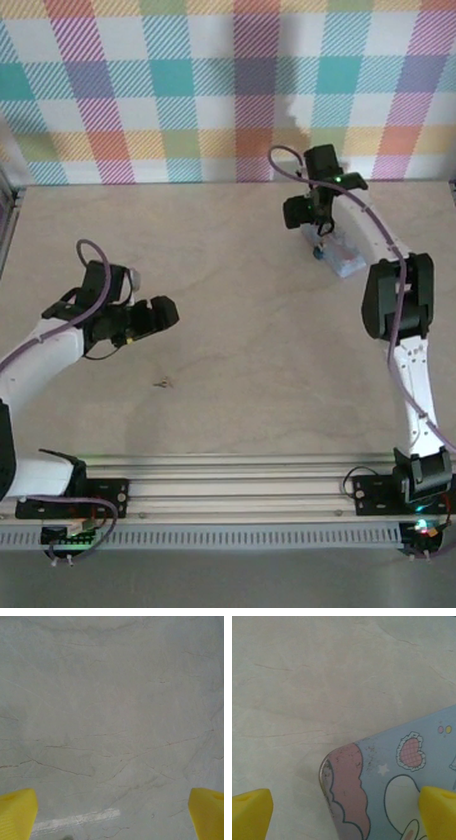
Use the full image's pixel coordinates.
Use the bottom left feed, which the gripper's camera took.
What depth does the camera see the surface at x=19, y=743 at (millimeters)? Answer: 154 mm
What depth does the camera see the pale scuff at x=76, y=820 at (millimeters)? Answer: 181 mm
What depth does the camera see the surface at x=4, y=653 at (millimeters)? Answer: 145 mm
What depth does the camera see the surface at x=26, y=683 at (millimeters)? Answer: 154 mm
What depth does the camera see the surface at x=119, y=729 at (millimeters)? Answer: 201 mm
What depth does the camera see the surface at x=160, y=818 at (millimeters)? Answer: 239 mm
